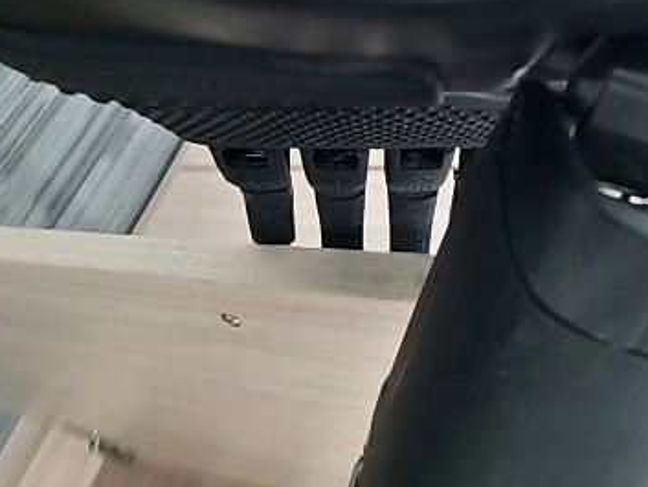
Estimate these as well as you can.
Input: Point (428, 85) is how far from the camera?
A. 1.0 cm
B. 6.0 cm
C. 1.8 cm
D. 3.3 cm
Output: B
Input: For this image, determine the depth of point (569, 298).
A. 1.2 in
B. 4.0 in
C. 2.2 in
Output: C
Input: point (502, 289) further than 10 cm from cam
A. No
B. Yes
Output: A
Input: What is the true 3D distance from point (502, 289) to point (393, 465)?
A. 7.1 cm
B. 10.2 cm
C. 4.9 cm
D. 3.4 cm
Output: D
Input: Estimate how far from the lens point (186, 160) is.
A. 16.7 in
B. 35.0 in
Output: B
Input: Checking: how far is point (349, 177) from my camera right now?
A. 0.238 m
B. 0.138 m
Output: B
